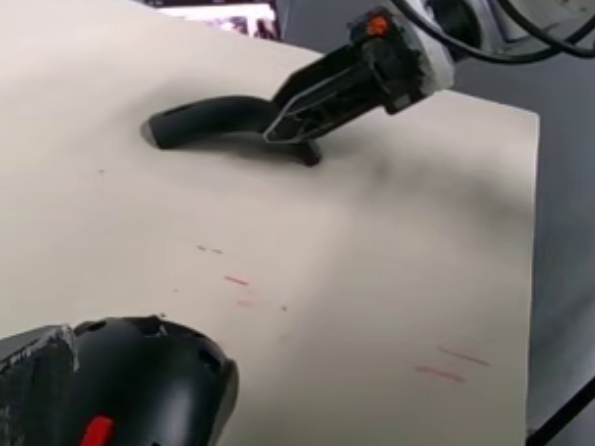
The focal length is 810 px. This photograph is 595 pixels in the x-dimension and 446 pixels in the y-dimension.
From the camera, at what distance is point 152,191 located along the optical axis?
0.400 m

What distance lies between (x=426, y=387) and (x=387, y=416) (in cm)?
2.6

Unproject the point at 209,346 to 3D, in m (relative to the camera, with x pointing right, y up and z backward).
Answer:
(-0.028, -0.039, -0.252)

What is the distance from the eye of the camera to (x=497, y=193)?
0.490 meters

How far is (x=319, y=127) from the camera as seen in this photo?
0.453m

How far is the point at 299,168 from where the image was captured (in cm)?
46.3

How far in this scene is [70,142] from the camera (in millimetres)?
430

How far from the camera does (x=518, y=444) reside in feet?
0.914

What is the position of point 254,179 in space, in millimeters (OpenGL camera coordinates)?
(-24, 24, -439)

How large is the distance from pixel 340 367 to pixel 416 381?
0.029 m

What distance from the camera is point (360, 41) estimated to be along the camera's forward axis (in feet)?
1.442

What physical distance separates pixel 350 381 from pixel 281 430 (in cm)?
4.1

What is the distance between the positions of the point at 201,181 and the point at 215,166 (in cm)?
2.2

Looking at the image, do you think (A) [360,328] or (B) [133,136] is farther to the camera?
(B) [133,136]

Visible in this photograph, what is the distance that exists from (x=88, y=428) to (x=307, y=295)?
15.0cm

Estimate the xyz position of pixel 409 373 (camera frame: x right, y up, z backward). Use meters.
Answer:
(0.043, -0.057, -0.307)

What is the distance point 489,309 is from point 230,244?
0.121 meters

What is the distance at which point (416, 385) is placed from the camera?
300 mm

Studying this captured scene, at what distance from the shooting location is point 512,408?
0.977 ft
